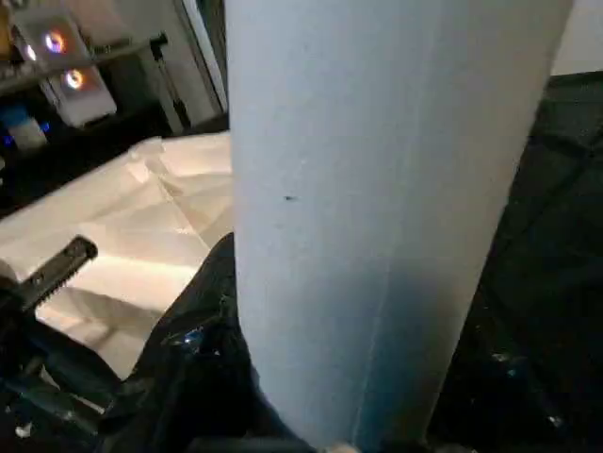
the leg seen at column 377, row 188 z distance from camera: 4.6 cm
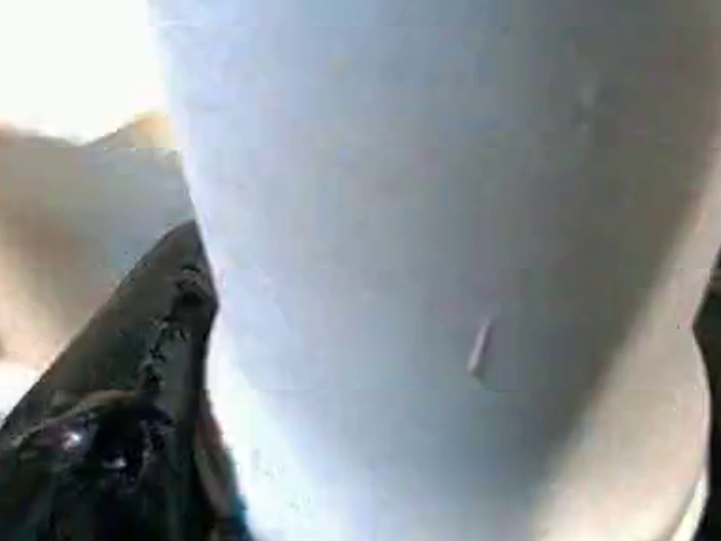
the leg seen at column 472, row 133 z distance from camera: 4.5 cm
